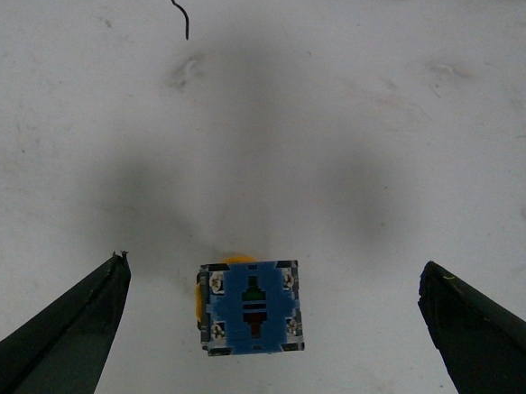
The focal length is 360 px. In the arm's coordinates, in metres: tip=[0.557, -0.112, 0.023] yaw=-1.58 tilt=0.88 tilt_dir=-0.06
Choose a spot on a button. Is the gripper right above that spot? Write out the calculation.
Button: at (253, 308)
Going straight down, the gripper lands at: (257, 268)
Gap right in the picture ≈ -0.002 m
Gap up in the picture ≈ -0.013 m
Picture right, in the arm's axes = (cos(yaw), sin(yaw)) = (cos(-1.58), sin(-1.58)) = (-0.009, -1.000)
Picture up, in the arm's axes = (-sin(yaw), cos(yaw)) = (1.000, -0.009)
Move = gap right * picture right + gap up * picture up = -0.002 * (-0.009, -1.000) + (-0.013) * (1.000, -0.009) = (-0.013, 0.002) m
New position = tip + move = (0.557, -0.112) + (-0.013, 0.002) = (0.544, -0.110) m
Distance to move = sqrt((-0.013)^2 + 0.002^2) = 0.013 m
Lined up (within 0.02 m)? 0.013 < 0.02, so yes
